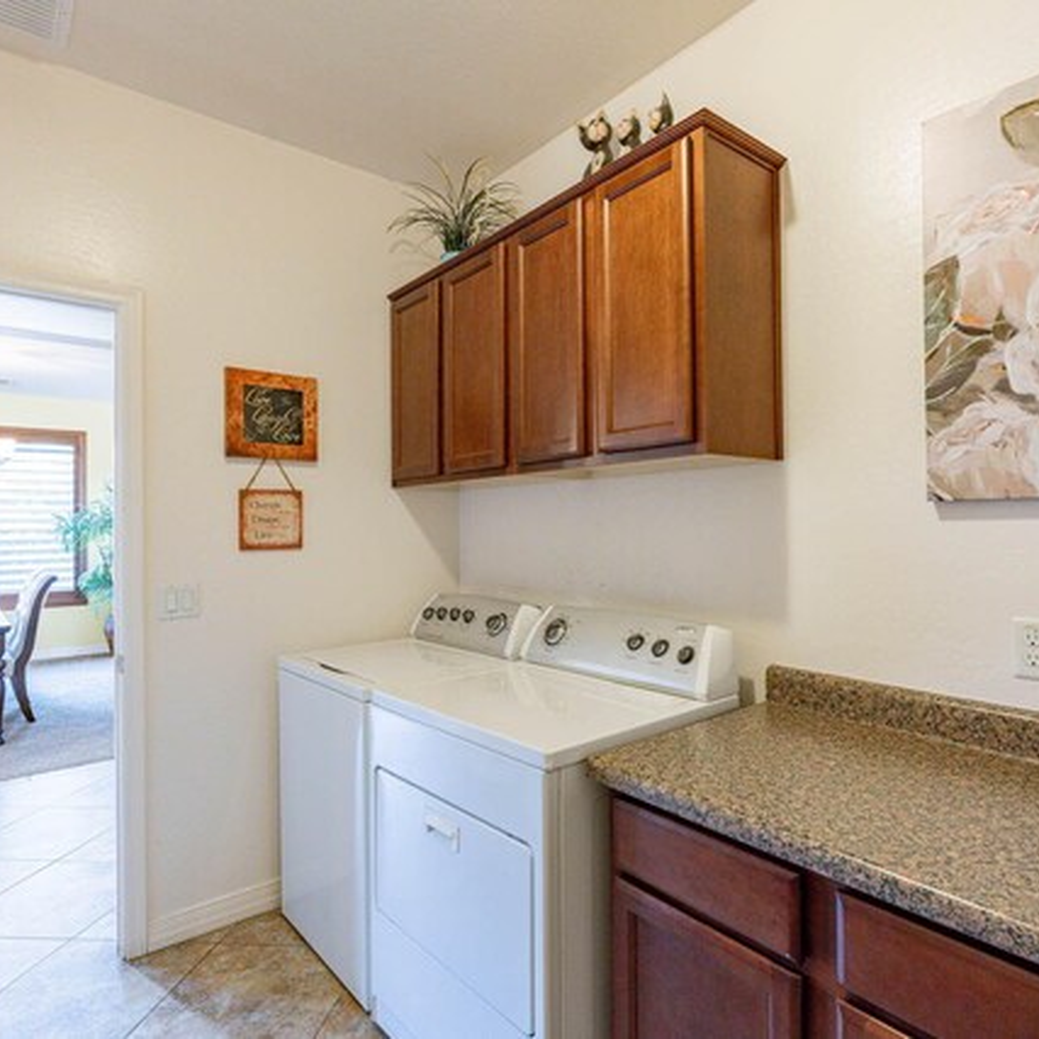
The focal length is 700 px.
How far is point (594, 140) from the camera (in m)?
2.018
